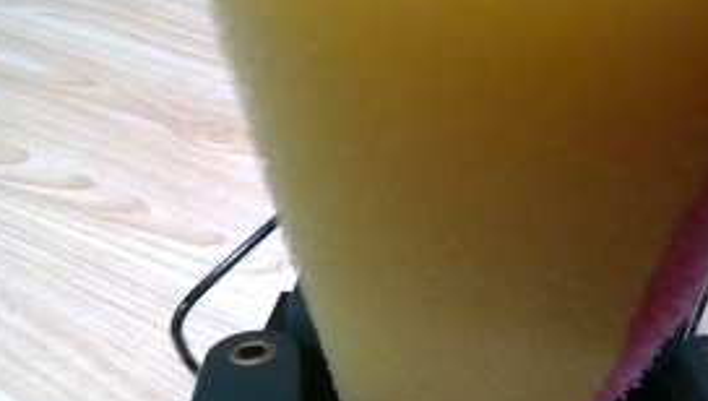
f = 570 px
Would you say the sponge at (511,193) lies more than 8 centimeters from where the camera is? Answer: No.
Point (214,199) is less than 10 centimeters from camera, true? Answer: No.
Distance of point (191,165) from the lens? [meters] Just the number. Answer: 0.295
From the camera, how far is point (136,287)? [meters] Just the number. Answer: 0.244
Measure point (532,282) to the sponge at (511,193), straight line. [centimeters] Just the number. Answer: 1.0
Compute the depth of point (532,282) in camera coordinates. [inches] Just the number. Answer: 1.8
